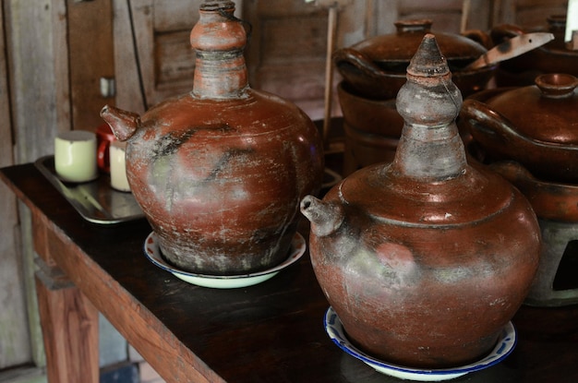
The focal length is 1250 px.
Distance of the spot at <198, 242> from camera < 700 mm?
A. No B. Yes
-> A
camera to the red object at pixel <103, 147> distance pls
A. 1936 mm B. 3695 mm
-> A
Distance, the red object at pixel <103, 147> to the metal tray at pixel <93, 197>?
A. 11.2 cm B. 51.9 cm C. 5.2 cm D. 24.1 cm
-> A
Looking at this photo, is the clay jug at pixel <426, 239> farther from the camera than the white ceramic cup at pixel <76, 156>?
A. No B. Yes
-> A
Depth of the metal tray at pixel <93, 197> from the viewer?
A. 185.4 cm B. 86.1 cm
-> A
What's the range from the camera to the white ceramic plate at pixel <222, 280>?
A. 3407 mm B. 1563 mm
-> B
